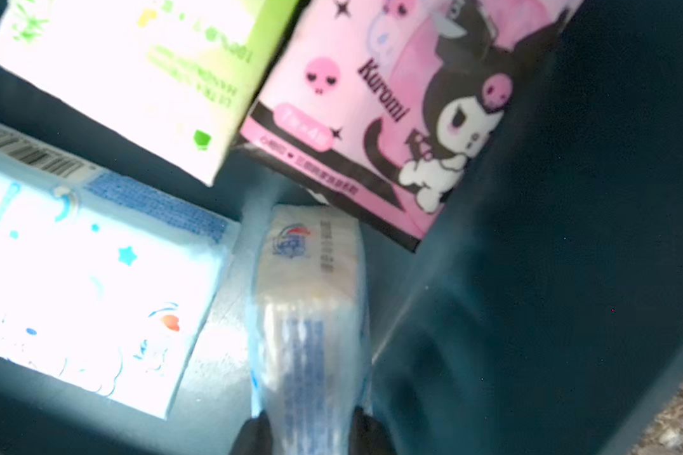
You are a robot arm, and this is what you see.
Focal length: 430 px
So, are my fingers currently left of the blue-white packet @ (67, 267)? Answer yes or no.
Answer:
no
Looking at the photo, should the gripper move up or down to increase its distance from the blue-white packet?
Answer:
down
